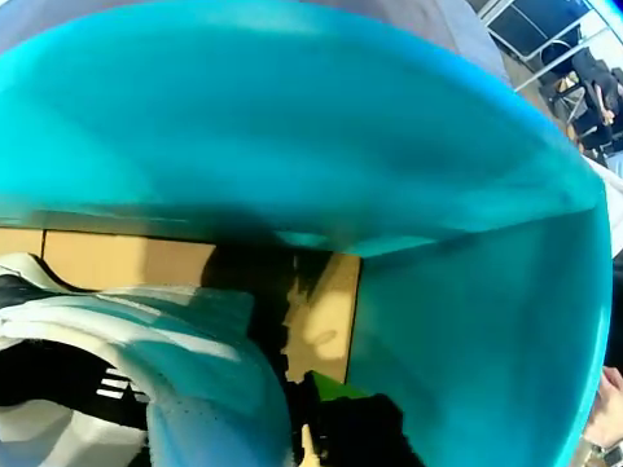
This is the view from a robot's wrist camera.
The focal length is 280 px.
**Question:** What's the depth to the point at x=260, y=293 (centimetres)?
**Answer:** The camera is 14.5 cm from the point at x=260, y=293.

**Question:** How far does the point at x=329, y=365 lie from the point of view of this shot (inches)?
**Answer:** 5.8 in or so.

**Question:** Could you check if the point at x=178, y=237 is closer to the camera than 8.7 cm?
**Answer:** No.

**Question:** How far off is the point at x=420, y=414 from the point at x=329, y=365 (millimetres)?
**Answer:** They're about 75 mm apart.

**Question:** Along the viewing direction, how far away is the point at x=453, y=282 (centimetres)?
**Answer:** That's 8.2 cm.

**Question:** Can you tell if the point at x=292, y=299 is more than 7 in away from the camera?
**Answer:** No.

